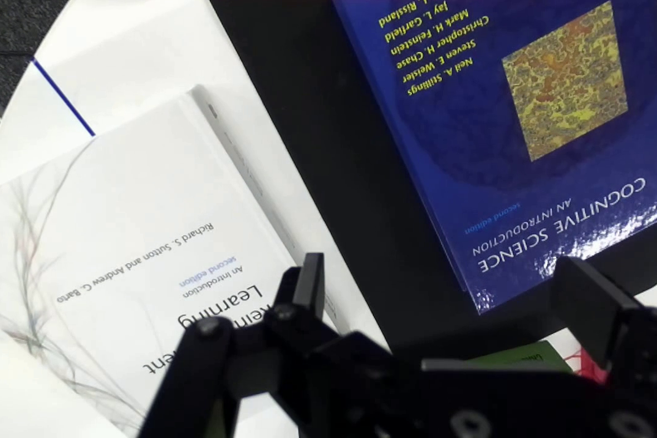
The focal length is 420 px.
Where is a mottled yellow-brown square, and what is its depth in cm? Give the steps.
Position in the image: (568, 84)
Endpoints: (515, 109), (619, 55)
Apparent size = √((619 − 515)² + (109 − 55)²) = 117 px
True size ≈ 7.4 cm
Depth = focal length × true size ÷ apparent size = 420 × 7.4 ÷ 117 = 26.6 cm
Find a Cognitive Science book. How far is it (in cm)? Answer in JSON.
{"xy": [489, 141], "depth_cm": 27.4}
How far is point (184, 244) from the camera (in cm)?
27.0
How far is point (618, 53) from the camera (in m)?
0.27
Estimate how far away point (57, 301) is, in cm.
26.9
